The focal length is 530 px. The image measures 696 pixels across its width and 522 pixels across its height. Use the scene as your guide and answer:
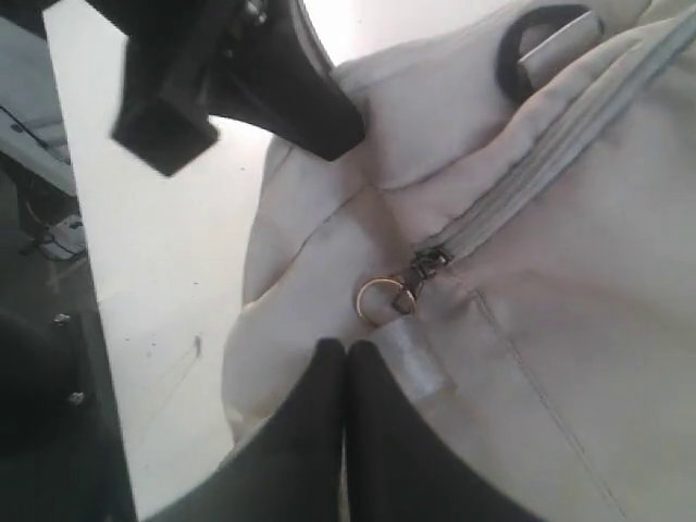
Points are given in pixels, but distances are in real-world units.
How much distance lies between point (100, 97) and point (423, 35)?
381 millimetres

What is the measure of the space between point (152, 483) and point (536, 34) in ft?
1.086

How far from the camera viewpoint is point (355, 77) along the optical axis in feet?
0.724

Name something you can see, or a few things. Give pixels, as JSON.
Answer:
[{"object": "metal pull ring", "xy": [380, 297]}, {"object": "zipper", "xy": [544, 175]}, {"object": "black D-ring", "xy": [508, 56]}]

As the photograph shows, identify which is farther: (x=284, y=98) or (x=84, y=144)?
(x=84, y=144)

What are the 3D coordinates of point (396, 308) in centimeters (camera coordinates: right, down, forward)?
(2.4, 3.4, 25.4)

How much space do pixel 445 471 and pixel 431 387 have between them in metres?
0.163

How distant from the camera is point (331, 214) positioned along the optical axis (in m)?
0.251

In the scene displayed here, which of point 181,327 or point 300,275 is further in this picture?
point 181,327

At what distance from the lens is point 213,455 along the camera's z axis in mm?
334

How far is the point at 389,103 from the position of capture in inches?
8.81

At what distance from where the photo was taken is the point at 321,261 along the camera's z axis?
0.824ft

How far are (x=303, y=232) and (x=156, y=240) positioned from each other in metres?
0.253

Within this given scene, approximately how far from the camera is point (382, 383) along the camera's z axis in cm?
9.6

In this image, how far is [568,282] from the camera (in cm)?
23.1

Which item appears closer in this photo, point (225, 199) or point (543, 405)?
point (543, 405)

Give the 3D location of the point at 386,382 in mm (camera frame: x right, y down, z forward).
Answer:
(7, 26, 97)

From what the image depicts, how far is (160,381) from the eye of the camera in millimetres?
378
